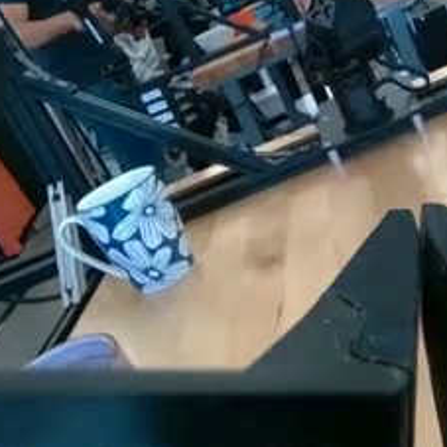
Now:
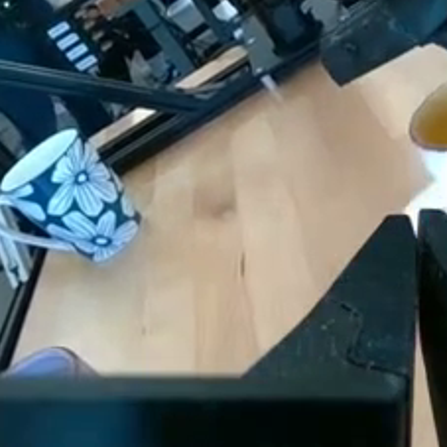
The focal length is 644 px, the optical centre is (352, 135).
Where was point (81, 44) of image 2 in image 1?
[168, 111]
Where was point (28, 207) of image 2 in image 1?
[96, 228]
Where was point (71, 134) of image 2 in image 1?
[148, 170]
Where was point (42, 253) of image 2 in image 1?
[98, 278]
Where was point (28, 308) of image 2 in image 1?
[73, 327]
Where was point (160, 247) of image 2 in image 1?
[206, 288]
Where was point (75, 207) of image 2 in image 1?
[137, 236]
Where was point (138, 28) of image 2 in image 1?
[223, 105]
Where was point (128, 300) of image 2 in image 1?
[167, 330]
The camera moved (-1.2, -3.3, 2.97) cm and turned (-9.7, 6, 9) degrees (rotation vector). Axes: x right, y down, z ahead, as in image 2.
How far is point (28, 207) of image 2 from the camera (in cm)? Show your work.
In image 1: (96, 228)
Lens distortion: small
Without the rotation = (96, 228) rotated by (9.7, -6, -9) degrees = (29, 166)
Parallax in y = 166 − 207 = -41 px
Pixels from centre = 166 − 135 = 31 px
Depth = (focal length × move down − pixels from centre × move ahead) / parallax = (644 × (-3.3) − 31 × 2.97) / (-41) = (-2125.2 − 92.07) / (-41) = -2217.27 / (-41) = 54.1 cm
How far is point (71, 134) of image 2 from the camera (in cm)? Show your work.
In image 1: (148, 170)
Lens distortion: small
Without the rotation = (148, 170) rotated by (9.7, -6, -9) degrees = (71, 99)
Parallax in y = 99 − 134 = -35 px
Pixels from centre = 99 − 135 = -36 px
Depth = (focal length × move down − pixels from centre × move ahead) / parallax = (644 × (-3.3) − (-36) × 2.97) / (-35) = (-2125.2 − (-106.92)) / (-35) = -2018.28 / (-35) = 57.7 cm
